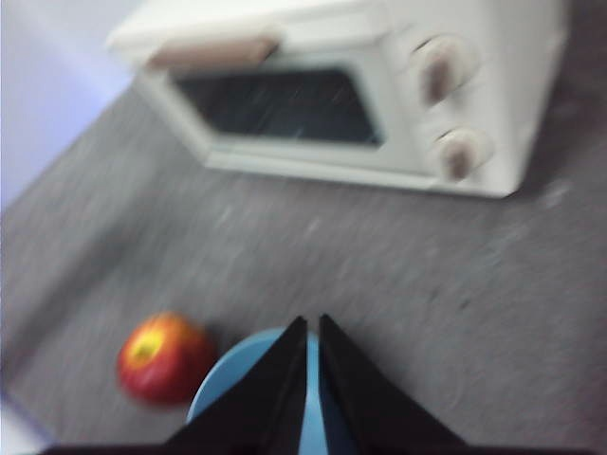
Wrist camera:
Input: Distance of point (284,305) from the lens? (Unit: millimetres) A rough figure will do. Digits only.
Output: 392
Input: distance from camera to point (207,309)? (Unit: millimetres) A rough figure will do. Digits only.
Output: 427
Input: please estimate depth for point (119,300)
(Unit: millimetres) A rough figure will do. Digits only.
Output: 486
Input: For my depth test, please say which of point (407,112) and point (93,375) is the farther object.
Output: point (93,375)
Input: How far from the camera would you say point (324,144) is? (Unit: millimetres) A rough figure will do. Digits only.
Output: 404
Input: Point (364,188): more than 600 millimetres from the lens or not? Yes or no?
Output: No.
Input: Measure the straight-line distance from point (407,112) to point (324,144). (Unit: millimetres) A rough figure will do. Digits only.
Output: 104
